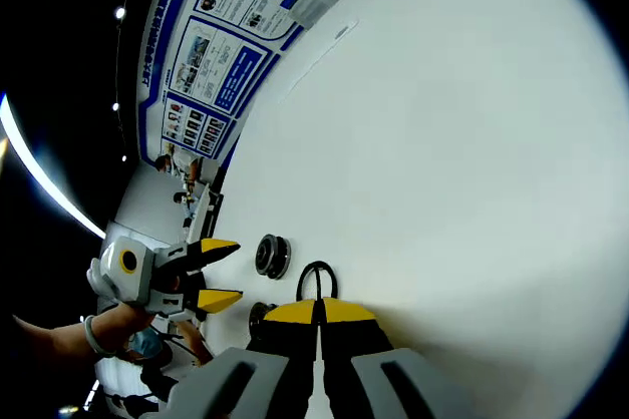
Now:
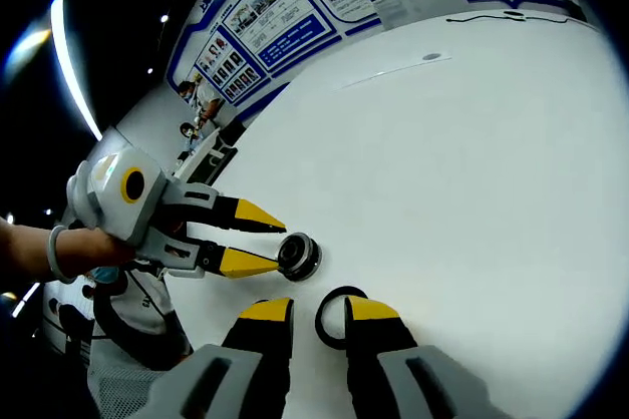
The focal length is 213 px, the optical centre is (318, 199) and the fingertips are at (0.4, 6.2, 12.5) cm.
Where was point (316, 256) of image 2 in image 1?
[285, 248]
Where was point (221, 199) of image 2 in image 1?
[191, 246]
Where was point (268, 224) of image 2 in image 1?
[224, 246]
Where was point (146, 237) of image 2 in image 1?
[150, 296]
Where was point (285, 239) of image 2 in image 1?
[258, 245]
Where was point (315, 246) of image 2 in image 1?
[280, 240]
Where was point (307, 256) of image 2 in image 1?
[274, 251]
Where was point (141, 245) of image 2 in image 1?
[148, 302]
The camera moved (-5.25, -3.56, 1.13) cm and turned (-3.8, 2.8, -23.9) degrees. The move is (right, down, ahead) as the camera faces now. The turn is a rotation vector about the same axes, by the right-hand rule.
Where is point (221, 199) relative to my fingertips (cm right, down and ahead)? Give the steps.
In image 1: (191, 246)
Lens distortion: too large to triangulate
Estimated depth ≈ 17.8 cm
Right of the camera ≈ -8.8 cm
Down from the camera ≈ 0.1 cm
Offset = (right, down, depth) − fingertips = (-8.8, 0.1, 17.8) − (0.4, 6.2, 12.5) = (-9.2, -6.1, 5.3) cm
If I closed now, would that point be between the fingertips? no
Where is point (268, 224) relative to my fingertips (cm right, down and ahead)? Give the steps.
In image 1: (224, 246)
Lens distortion: too large to triangulate
Estimated depth ≈ 17.5 cm
Right of the camera ≈ -4.3 cm
Down from the camera ≈ 2.1 cm
Offset = (right, down, depth) − fingertips = (-4.3, 2.1, 17.5) − (0.4, 6.2, 12.5) = (-4.7, -4.1, 5.0) cm
If I closed now, would that point be between the fingertips? no
